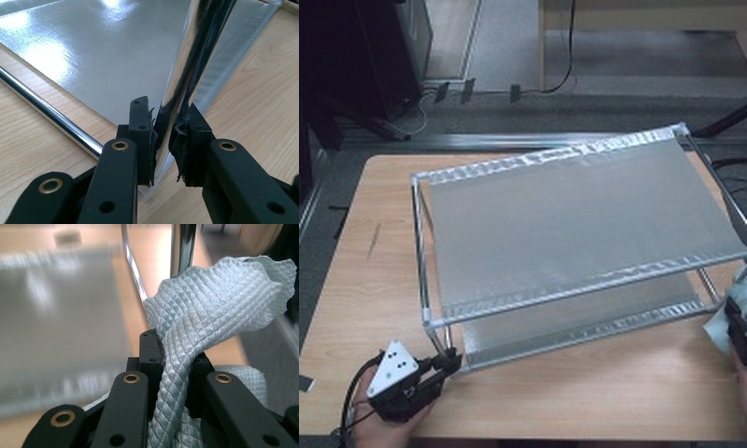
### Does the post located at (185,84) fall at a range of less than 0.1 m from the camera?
Yep.

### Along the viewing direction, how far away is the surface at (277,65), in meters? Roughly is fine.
Around 0.26 m.

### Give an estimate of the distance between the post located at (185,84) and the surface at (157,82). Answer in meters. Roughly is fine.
Around 0.13 m.

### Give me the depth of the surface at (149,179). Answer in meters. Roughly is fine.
Around 0.08 m.

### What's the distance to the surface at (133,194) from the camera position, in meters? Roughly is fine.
Around 0.05 m.

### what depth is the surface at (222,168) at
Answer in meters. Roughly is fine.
Around 0.06 m.

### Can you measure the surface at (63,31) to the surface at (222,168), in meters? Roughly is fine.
Around 0.24 m.

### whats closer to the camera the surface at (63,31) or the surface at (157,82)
The surface at (157,82).

